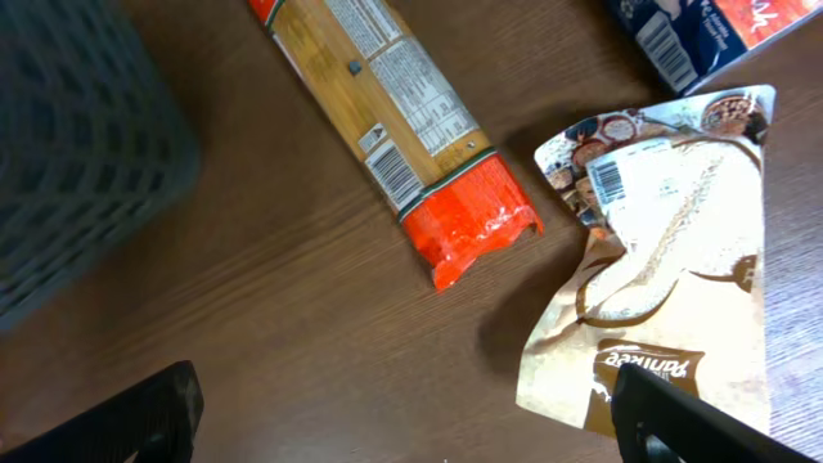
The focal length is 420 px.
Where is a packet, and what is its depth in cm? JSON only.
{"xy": [416, 139], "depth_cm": 28.5}
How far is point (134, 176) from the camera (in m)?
0.285
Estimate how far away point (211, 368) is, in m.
0.368
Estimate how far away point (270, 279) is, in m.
0.352
